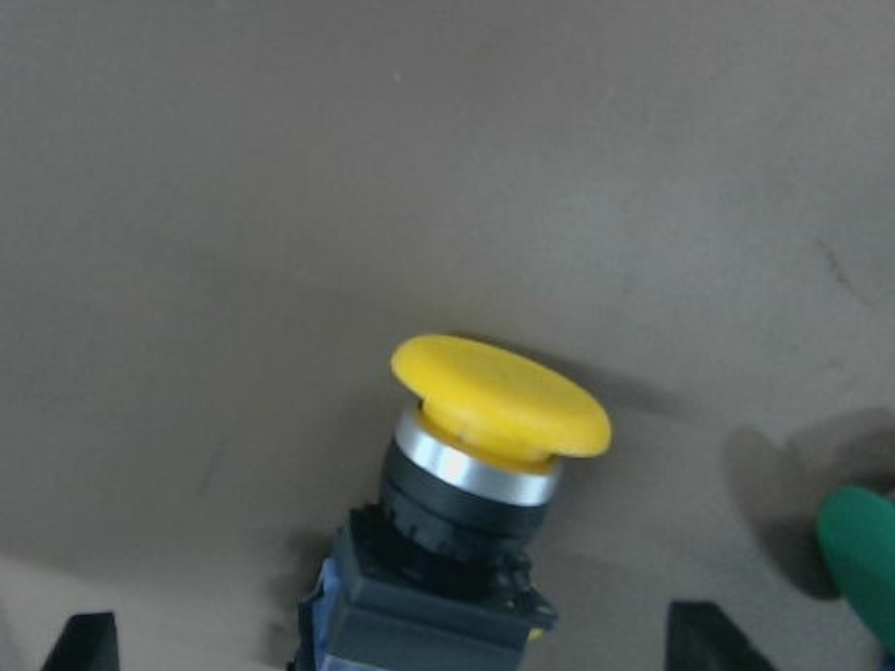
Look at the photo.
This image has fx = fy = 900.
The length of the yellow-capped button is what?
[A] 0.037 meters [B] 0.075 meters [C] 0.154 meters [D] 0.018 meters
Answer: [A]
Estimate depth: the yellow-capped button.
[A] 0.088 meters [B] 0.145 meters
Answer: [B]
